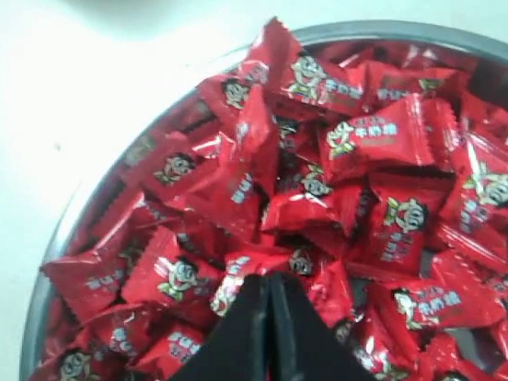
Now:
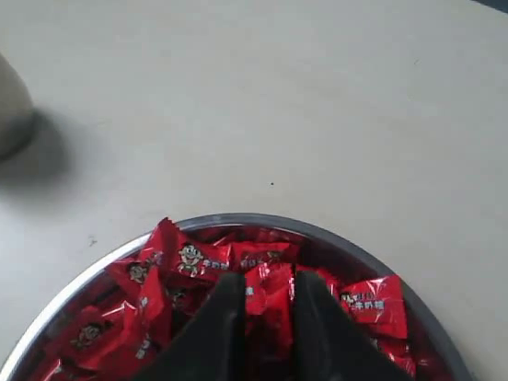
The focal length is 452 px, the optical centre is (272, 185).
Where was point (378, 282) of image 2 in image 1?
out of view
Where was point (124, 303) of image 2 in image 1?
[220, 134]
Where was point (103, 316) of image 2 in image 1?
[194, 149]
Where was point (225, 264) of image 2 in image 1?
[357, 90]
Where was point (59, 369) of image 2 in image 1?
[142, 204]
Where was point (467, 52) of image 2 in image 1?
out of view
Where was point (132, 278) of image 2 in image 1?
[230, 101]
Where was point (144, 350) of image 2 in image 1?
[243, 192]
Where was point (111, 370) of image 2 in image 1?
[202, 212]
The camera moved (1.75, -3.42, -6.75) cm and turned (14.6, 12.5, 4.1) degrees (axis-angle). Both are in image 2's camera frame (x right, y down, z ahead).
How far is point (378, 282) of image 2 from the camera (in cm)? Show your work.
Match in image 1: out of view, so can't triangulate
Depth ~ 23.5 cm
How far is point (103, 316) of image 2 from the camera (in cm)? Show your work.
Match in image 1: (194, 149)
Lens distortion: small
Without the rotation = (194, 149) rotated by (-14.6, -12.5, -4.1) degrees = (86, 277)
Shift in y = 277 - 316 = -39 px
Pixels from centre = 277 - 185 = 92 px
Depth = (focal length * move down - pixels from centre * move ahead) / shift = (452 * (-3.42) - 92 * (-6.75)) / (-39) = (-1545.84 - (-621)) / (-39) = -924.84 / (-39) = 23.7 cm
